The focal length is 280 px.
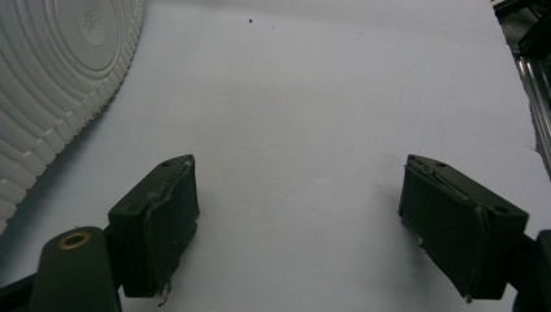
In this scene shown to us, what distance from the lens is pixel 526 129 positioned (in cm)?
12.3

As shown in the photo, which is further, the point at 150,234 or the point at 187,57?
the point at 187,57

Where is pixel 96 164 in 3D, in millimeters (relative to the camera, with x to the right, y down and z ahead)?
(-72, 4, 114)

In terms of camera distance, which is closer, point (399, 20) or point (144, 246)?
point (144, 246)

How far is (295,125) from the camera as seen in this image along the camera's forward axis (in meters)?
0.124

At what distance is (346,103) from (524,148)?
0.250 ft

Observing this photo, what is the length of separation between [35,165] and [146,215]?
5.9 cm

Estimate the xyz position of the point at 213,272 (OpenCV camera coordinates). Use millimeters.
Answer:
(-21, 39, 95)

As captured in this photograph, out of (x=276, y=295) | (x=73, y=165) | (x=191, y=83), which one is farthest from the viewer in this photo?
(x=191, y=83)

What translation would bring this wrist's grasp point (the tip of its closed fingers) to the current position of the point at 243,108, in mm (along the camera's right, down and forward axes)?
(-23, -28, 16)

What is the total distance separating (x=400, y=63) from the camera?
143 mm

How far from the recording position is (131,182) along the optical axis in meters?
0.106

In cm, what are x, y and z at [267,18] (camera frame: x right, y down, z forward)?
(-0.4, -7.7, 16.0)

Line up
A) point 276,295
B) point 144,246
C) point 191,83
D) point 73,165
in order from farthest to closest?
1. point 191,83
2. point 73,165
3. point 276,295
4. point 144,246

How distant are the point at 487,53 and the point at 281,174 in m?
0.129

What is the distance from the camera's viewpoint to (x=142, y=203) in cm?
6.3

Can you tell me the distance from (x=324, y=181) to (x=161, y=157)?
0.065 metres

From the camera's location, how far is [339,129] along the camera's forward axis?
12.3 cm

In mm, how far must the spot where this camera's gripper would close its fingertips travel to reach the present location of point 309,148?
12

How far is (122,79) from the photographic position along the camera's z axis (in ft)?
0.444

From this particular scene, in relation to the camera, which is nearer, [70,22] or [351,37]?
[70,22]

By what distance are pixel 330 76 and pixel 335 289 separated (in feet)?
0.311

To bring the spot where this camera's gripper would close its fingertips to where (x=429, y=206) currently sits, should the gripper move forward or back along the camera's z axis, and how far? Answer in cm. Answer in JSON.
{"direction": "back", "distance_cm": 3.7}

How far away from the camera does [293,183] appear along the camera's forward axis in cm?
11.0

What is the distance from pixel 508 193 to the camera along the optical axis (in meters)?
0.109

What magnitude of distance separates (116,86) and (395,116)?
12.8 cm

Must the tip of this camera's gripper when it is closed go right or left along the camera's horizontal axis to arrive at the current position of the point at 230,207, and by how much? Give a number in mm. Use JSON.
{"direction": "left", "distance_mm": 25}
